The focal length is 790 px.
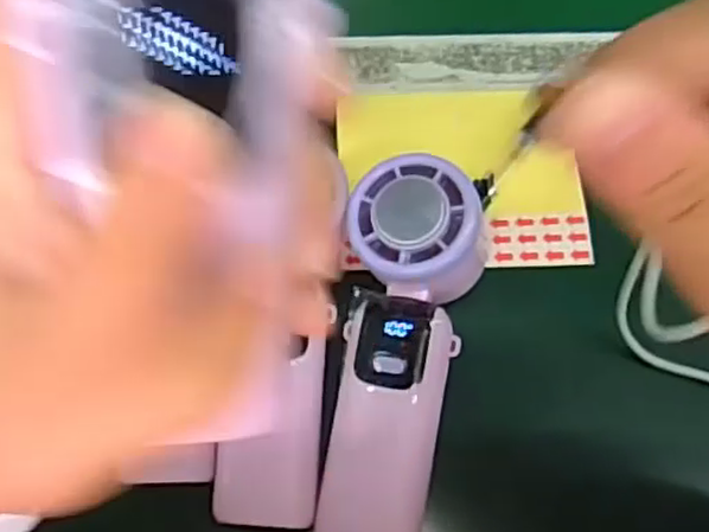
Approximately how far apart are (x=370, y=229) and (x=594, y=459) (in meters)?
0.205

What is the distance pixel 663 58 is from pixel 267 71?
6.7 cm

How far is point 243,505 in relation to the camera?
32.5 cm

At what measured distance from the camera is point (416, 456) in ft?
1.073

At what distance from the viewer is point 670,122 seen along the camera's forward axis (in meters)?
0.133

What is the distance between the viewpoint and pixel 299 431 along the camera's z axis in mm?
335

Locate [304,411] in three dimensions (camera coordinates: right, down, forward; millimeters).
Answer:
(-22, 62, 337)

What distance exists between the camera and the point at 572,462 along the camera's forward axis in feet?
1.493

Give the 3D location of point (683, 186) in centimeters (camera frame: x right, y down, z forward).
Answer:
(5.4, -1.3, 13.4)

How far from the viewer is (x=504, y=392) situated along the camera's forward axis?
1.569 feet

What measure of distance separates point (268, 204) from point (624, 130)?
61mm

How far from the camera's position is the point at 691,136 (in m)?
0.134

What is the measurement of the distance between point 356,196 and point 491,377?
0.612 ft

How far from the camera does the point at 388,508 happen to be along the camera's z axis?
1.055 ft

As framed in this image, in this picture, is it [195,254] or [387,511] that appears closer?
[195,254]

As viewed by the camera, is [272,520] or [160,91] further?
[272,520]

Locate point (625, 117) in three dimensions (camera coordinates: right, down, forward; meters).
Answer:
(0.045, -0.025, 0.134)

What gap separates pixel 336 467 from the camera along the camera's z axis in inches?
12.98

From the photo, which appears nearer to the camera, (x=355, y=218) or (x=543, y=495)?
(x=355, y=218)

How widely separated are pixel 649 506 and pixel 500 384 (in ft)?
0.329

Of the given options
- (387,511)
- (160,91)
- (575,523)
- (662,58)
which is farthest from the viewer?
(575,523)

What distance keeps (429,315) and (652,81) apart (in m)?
0.206

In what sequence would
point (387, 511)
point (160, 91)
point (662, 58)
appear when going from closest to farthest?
point (160, 91) → point (662, 58) → point (387, 511)
